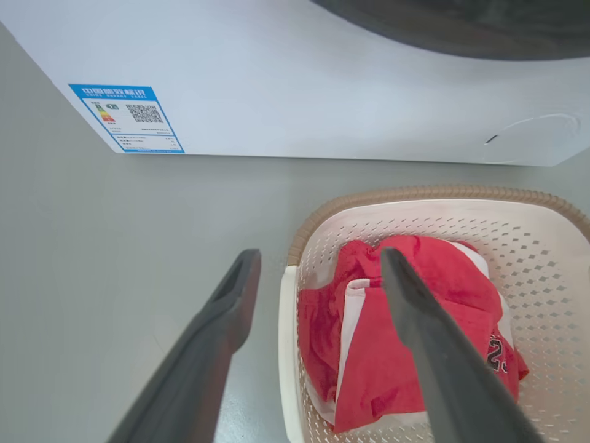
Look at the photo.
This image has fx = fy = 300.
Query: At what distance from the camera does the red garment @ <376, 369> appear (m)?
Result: It's about 0.249 meters away.
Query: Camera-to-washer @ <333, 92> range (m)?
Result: Around 0.260 meters.
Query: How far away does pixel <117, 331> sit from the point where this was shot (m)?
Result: That's 0.341 meters.
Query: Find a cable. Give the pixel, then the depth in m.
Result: I don't see the cable anywhere in the frame.
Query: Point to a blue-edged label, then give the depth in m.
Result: <127, 119>, 0.312 meters
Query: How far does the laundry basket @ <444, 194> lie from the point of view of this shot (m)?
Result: Somewhere near 0.236 meters.
